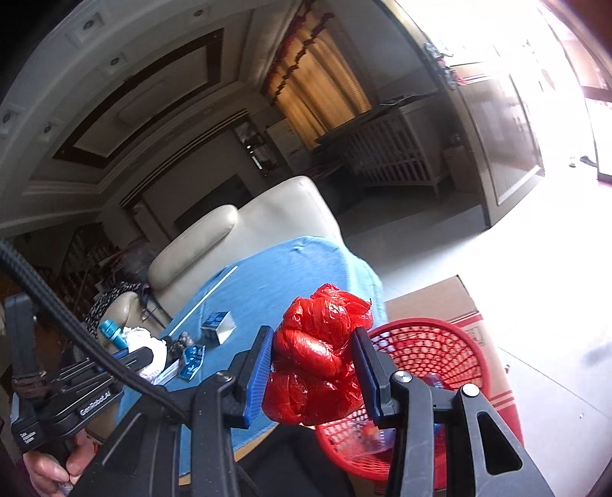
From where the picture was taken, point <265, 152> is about 451.5cm away.
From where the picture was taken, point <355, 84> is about 214.0cm away.
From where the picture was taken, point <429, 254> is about 128.1cm away.
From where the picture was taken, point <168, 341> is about 52.9cm away.
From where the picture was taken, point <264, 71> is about 315.8cm away.
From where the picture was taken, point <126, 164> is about 308.8cm away.
